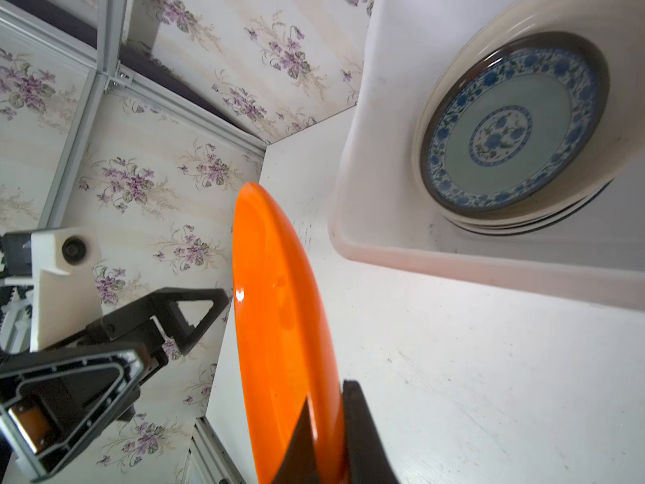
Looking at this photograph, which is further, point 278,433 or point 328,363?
point 278,433

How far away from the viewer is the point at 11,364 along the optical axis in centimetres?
15.7

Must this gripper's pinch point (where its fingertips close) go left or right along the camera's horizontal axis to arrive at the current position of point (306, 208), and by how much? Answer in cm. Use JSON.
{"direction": "left", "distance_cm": 3.3}

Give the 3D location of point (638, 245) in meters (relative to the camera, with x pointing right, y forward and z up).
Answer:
(0.250, 0.205, -0.002)

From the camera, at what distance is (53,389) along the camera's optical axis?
165mm

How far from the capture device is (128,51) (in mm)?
636

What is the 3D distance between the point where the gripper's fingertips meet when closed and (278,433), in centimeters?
8.7

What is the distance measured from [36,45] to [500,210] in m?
0.845

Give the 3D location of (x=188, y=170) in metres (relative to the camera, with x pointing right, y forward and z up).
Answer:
(-0.357, 0.734, 0.181)

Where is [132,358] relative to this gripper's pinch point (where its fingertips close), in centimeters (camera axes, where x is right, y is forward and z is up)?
(-11.2, 6.5, -1.3)

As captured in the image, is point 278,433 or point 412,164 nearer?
point 278,433

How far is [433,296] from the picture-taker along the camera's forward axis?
0.324 m

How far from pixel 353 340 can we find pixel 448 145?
0.275 metres

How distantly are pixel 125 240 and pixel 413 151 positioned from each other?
0.675 metres

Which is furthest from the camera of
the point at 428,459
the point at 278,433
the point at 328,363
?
the point at 428,459

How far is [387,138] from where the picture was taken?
0.980 ft

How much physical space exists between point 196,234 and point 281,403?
68.3 centimetres

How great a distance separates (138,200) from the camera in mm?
667

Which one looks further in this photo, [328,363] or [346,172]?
[346,172]

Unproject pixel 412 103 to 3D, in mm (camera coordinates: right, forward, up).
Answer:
(108, 320, 155)

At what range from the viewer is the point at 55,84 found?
56.5cm

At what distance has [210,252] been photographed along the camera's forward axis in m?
0.775

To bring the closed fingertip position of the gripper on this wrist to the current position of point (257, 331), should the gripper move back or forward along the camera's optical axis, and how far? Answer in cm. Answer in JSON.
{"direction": "forward", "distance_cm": 8.3}

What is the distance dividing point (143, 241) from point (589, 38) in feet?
2.674

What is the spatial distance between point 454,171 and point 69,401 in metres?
0.347

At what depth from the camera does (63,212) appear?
55.7 cm

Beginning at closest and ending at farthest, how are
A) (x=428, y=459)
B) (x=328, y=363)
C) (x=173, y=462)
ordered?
(x=328, y=363) < (x=428, y=459) < (x=173, y=462)
